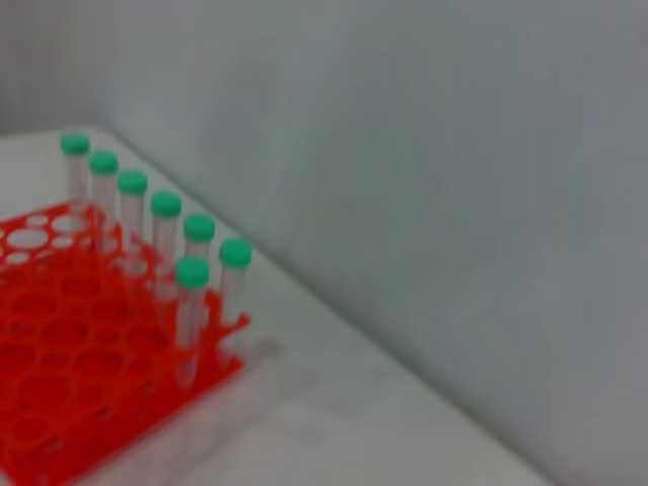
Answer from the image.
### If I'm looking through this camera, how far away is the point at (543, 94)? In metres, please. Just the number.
0.380

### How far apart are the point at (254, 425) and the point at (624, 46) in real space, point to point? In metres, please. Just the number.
0.339

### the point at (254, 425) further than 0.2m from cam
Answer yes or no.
Yes

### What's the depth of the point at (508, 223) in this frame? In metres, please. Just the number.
0.421

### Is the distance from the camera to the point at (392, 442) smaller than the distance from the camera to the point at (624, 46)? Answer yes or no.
No

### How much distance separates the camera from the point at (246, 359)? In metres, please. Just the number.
0.495

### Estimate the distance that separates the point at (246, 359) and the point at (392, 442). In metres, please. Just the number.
0.132

